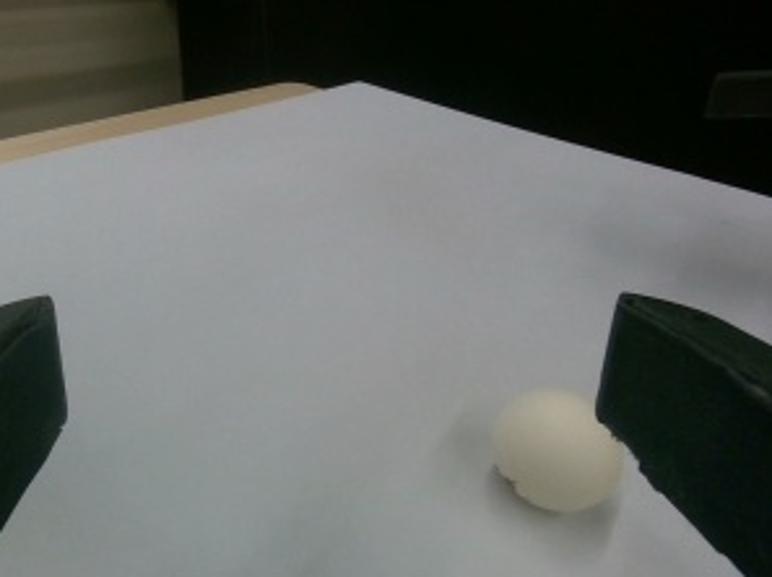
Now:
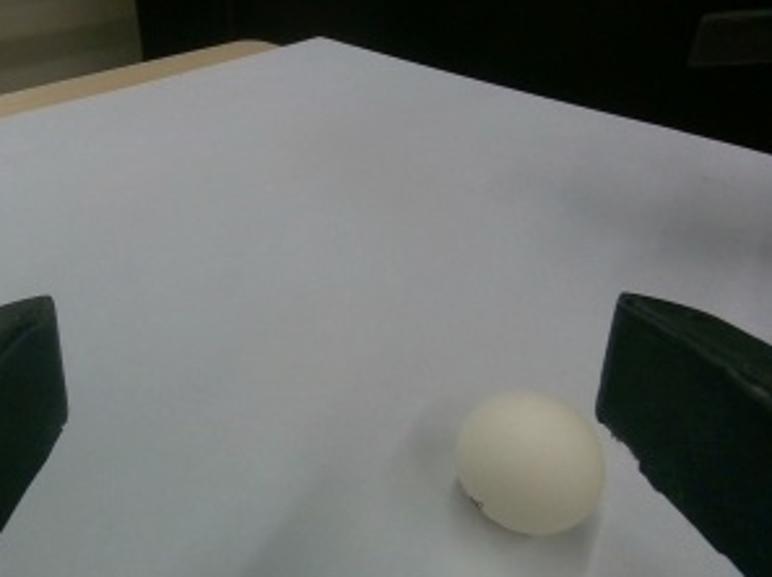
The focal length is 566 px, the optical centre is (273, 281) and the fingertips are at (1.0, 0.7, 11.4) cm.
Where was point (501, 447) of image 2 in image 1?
[533, 433]
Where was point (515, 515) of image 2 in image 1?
[546, 493]
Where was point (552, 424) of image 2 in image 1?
[577, 416]
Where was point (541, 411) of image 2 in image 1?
[568, 406]
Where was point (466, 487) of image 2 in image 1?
[502, 470]
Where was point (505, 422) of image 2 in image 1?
[537, 414]
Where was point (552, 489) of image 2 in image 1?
[577, 468]
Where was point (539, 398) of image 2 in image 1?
[567, 396]
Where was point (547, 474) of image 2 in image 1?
[573, 455]
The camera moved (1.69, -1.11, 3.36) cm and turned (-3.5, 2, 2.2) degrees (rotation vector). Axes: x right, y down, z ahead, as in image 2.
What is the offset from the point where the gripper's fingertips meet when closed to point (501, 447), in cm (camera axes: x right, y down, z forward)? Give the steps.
Same point in image 1: (533, 433)
Lens distortion: small
Corrected for the turn = (533, 433) rotated by (3.5, -2, -2.2) degrees = (511, 385)
Disparity in y = 385 − 447 = -62 px
Pixels from centre = 385 − 281 = 104 px
Depth = (focal length × move down − pixels from centre × move ahead) ÷ disparity = (566 × (-1.11) − 104 × 3.36) ÷ (-62) = (-628.26 − 349.44) ÷ (-62) = -977.7 ÷ (-62) = 15.8 cm
Right of the camera = (x − centre x) × depth ÷ focal length = (501 − 273) × 15.8 ÷ 566 = 6.4 cm
Down from the camera = (y − centre y) × depth ÷ focal length = (447 − 281) × 15.8 ÷ 566 = 4.6 cm
From the fingertips = (right, down, depth) − fingertips = (6.4, 4.6, 15.8) − (1.0, 0.7, 11.4) = (5.4, 3.9, 4.4) cm
Is that point where the fingertips would close? no
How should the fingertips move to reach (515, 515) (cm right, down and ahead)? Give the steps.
Same point in image 1: (546, 493)
Lens distortion: small
Corrected for the turn = (546, 493) rotated by (3.5, -2, -2.2) degrees = (524, 442)
Disparity in y = 442 − 515 = -73 px
Pixels from centre = 442 − 281 = 161 px
Depth = (focal length × move down − pixels from centre × move ahead) ÷ disparity = (566 × (-1.11) − 161 × 3.36) ÷ (-73) = (-628.26 − 540.96) ÷ (-73) = -1169.22 ÷ (-73) = 16.0 cm
Right of the camera = (x − centre x) × depth ÷ focal length = (515 − 273) × 16.0 ÷ 566 = 6.8 cm
Down from the camera = (y − centre y) × depth ÷ focal length = (515 − 281) × 16.0 ÷ 566 = 6.6 cm
From the fingertips = (right, down, depth) − fingertips = (6.8, 6.6, 16.0) − (1.0, 0.7, 11.4) = (5.8, 5.9, 4.6) cm
Is that point where the fingertips would close? no
